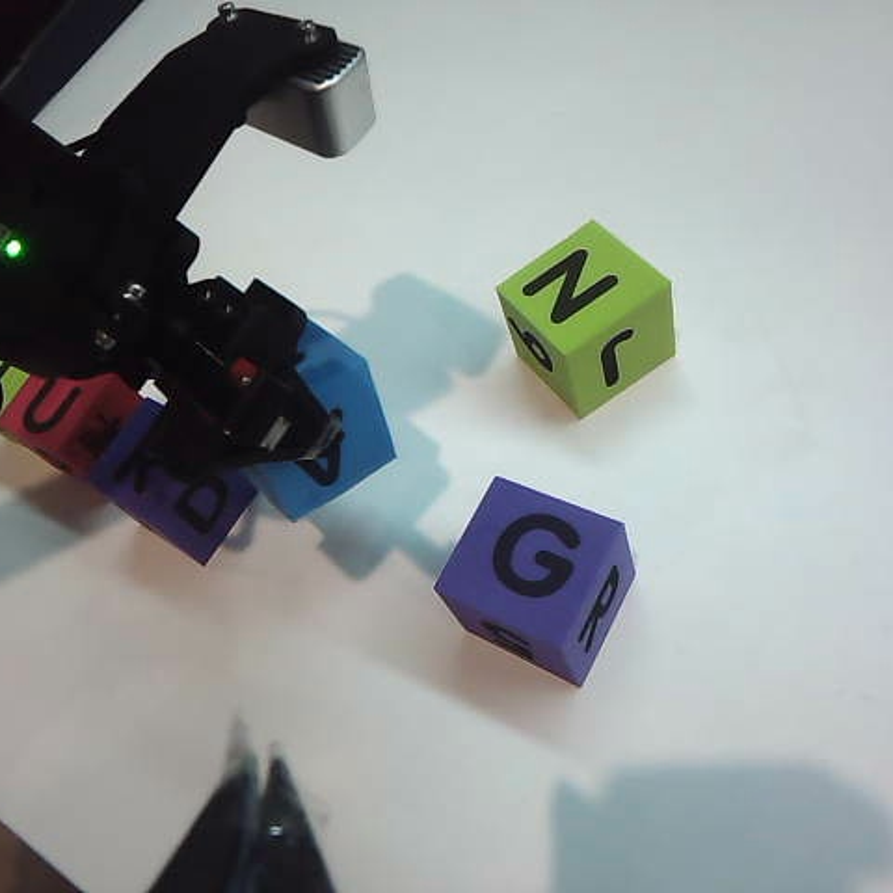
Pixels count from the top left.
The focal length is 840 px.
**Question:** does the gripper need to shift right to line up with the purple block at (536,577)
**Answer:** yes

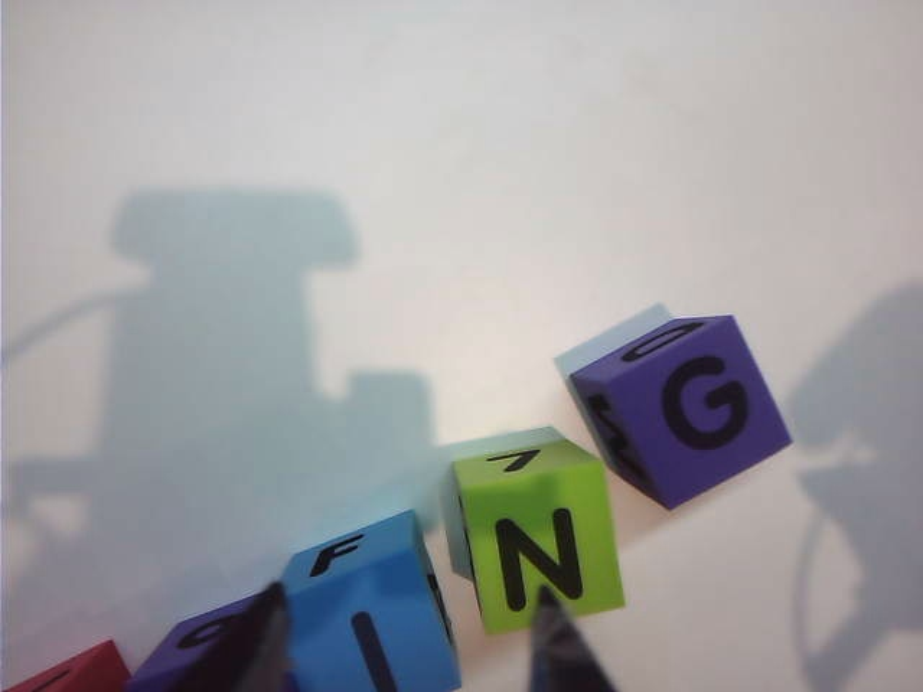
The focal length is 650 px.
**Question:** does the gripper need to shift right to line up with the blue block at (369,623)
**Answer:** no

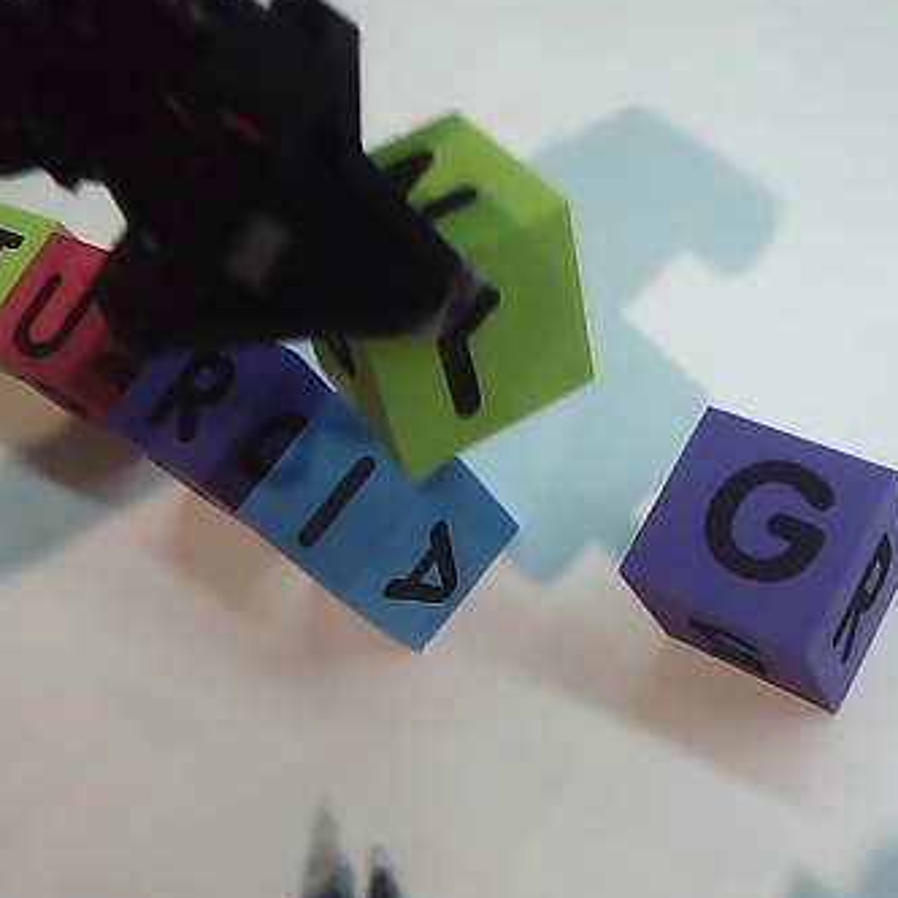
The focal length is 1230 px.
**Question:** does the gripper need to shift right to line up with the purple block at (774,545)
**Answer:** yes

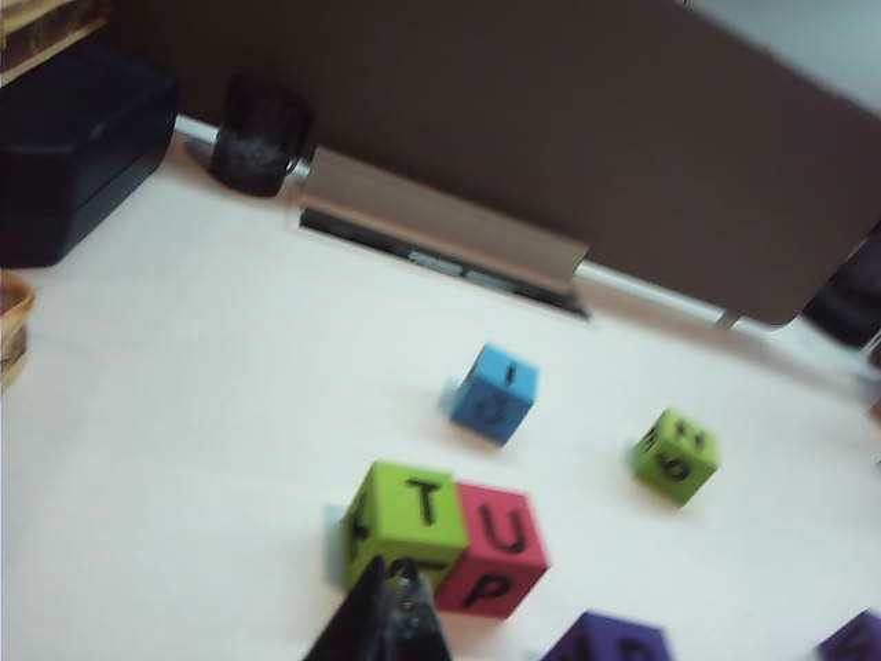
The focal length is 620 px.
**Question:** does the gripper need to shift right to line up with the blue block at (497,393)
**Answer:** yes

